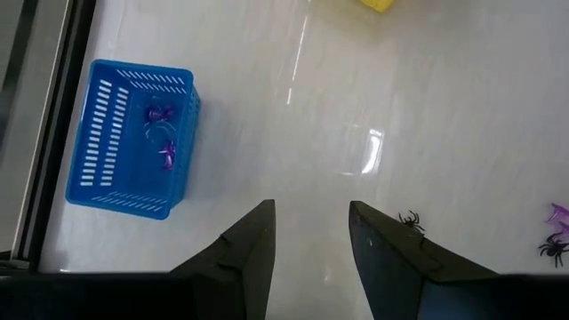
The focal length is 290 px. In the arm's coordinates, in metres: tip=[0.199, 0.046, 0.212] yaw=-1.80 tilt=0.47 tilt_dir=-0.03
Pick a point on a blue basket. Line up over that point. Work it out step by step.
Blue basket: at (125, 181)
Where the gripper would land: (316, 200)
Gap right in the image ≈ -0.227 m
Gap up in the image ≈ 0.021 m
Image right, in the arm's axes = (cos(yaw), sin(yaw)) = (cos(-1.80), sin(-1.80)) = (-0.227, -0.974)
Image up, in the arm's axes = (-sin(yaw), cos(yaw)) = (0.974, -0.227)
Move = gap right * image right + gap up * image up = -0.227 * (-0.227, -0.974) + 0.021 * (0.974, -0.227) = (0.072, 0.216) m
Goal = tip + move = (0.199, 0.046) + (0.072, 0.216) = (0.271, 0.262) m
Length of the move = sqrt(0.072^2 + 0.216^2) = 0.228 m
Lined up before moving (within 0.02 m)? 0.228 >= 0.02, so no
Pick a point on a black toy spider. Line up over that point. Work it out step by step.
Black toy spider: at (554, 247)
Where the gripper would land: (316, 200)
Gap right in the image ≈ 0.249 m
Gap up in the image ≈ -0.050 m
Image right, in the arm's axes = (cos(yaw), sin(yaw)) = (cos(-1.80), sin(-1.80)) = (-0.227, -0.974)
Image up, in the arm's axes = (-sin(yaw), cos(yaw)) = (0.974, -0.227)
Move = gap right * image right + gap up * image up = 0.249 * (-0.227, -0.974) + (-0.050) * (0.974, -0.227) = (-0.105, -0.231) m
Goal = tip + move = (0.199, 0.046) + (-0.105, -0.231) = (0.094, -0.185) m
Length of the move = sqrt((-0.105)^2 + (-0.231)^2) = 0.254 m
Lined up before moving (within 0.02 m)? 0.254 >= 0.02, so no
